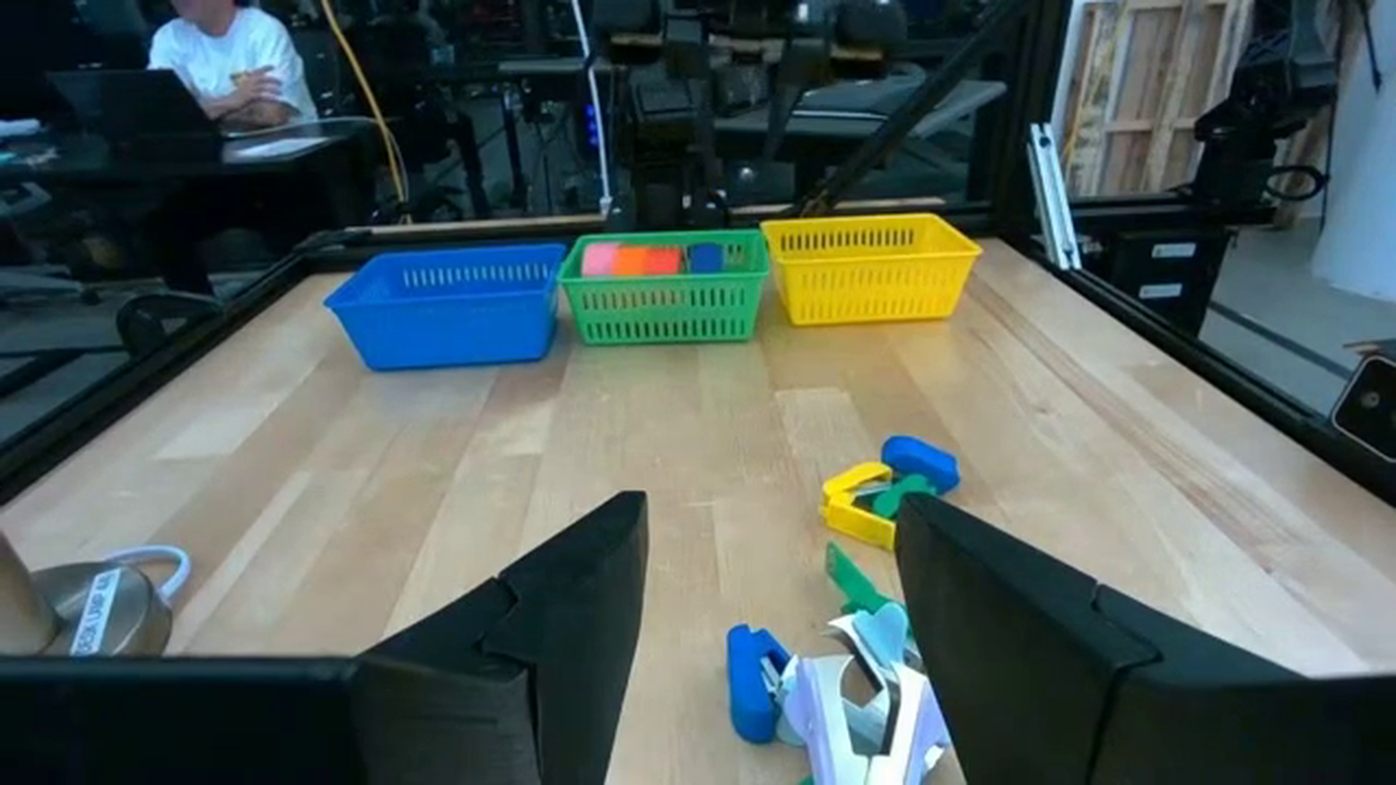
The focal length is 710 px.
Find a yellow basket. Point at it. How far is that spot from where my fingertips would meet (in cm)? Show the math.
Where the fingertips would meet: pixel (769, 523), depth ≈ 11.0 cm
Yellow basket: pixel (875, 269), depth ≈ 51.7 cm
Forward = object depth − fingertip depth = 51.7 − 11.0 = 40.7 cm
Right of the fingertips ≈ 11.6 cm
Down from the fingertips ≈ -11.5 cm
Total distance = √(forward² + right² + down²) = √(40.7² + 11.6² + (-11.5)²) = 43.9 cm
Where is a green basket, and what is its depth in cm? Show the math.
Pixel: (638, 308)
Opposite edges: (566, 290), (762, 284)
Size in pixels = √((762 − 566)² + (290 − 284)²) = 196 px
Real size ≈ 13.8 cm
Depth = focal length × real size / size in pixels = 710 × 13.8 / 196 = 50.0 cm
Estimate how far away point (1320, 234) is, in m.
2.702
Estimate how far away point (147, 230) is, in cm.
223.6
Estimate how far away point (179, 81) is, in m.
1.854
